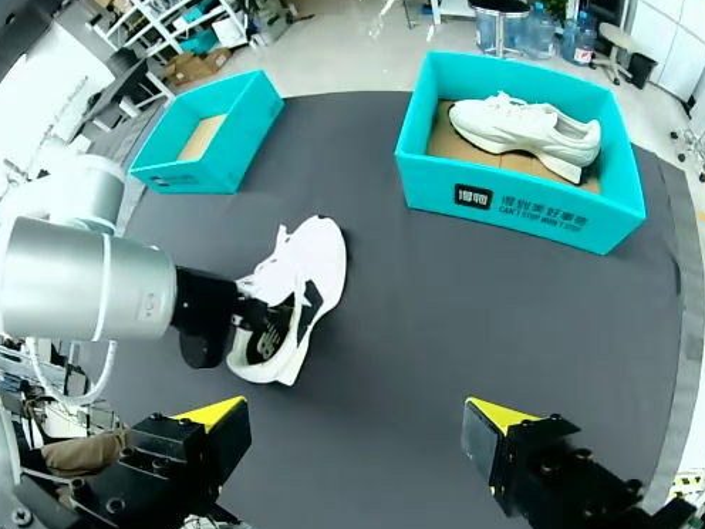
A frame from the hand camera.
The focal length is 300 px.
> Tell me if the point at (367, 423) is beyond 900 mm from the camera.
No.
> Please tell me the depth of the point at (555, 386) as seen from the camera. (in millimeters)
343
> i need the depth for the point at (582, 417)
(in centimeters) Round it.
31
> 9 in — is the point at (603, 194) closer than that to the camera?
No.
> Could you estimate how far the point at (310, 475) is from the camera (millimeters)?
396
